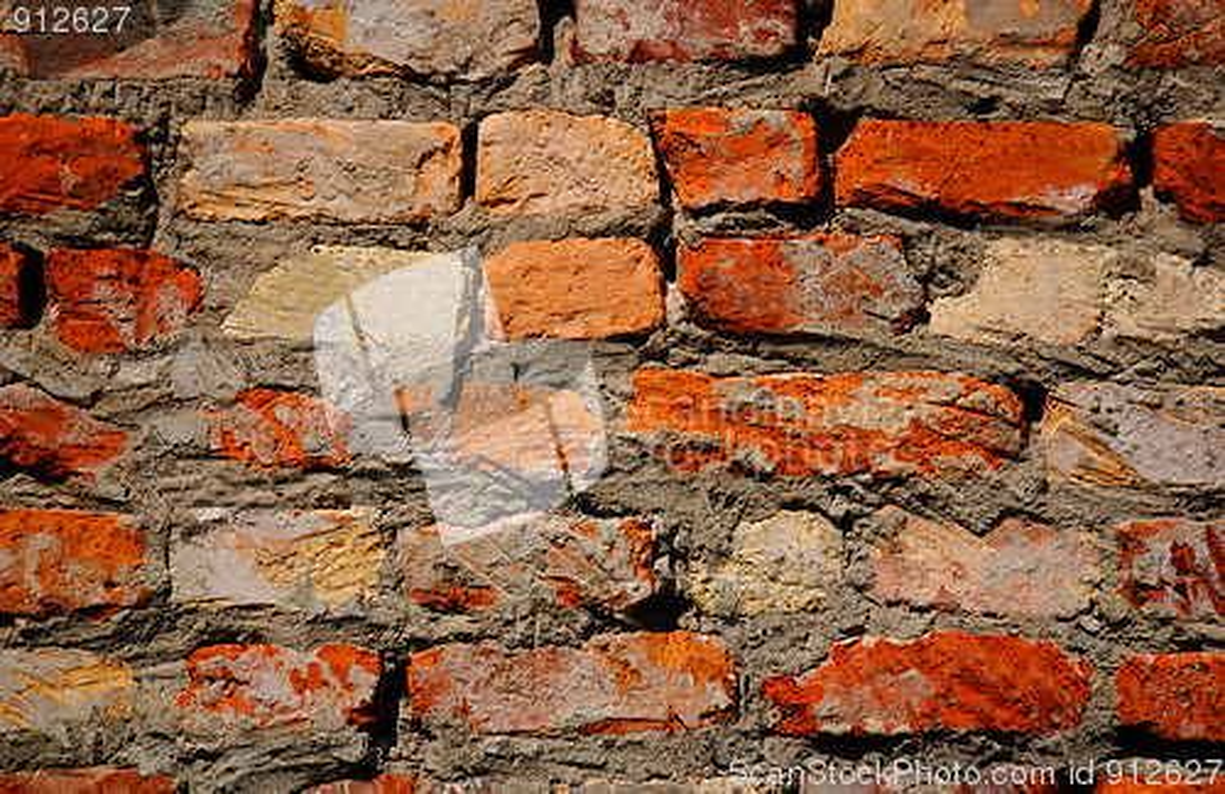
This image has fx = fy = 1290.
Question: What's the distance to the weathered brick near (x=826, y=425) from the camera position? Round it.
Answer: 0.86 metres

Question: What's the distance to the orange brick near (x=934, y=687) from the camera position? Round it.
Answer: 0.85 metres

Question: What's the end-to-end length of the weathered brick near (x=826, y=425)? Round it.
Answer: 0.26 metres

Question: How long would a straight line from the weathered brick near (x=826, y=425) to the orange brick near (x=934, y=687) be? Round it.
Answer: 0.19 metres

